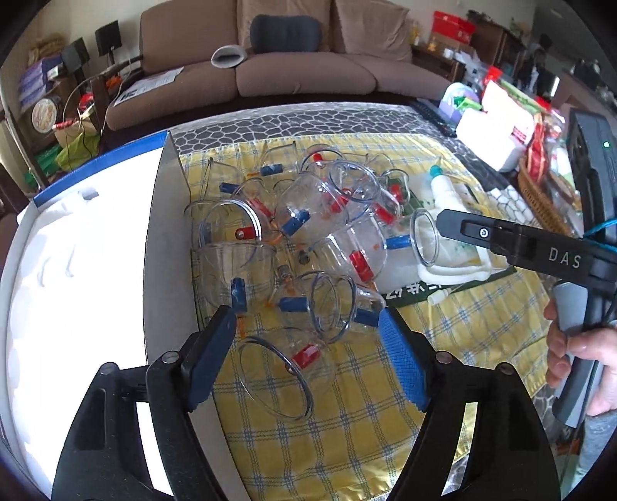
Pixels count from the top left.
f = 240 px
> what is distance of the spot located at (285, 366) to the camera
It's about 7.0 inches away.
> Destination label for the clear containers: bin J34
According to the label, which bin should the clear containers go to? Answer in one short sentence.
The clear containers should go to bin J34.
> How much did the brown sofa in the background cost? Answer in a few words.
Can't tell from the photo
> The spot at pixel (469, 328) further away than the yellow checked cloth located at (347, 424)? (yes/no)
yes
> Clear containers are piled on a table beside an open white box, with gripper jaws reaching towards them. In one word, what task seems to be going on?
Sorting
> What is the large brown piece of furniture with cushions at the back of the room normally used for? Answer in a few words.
Sitting and relaxing
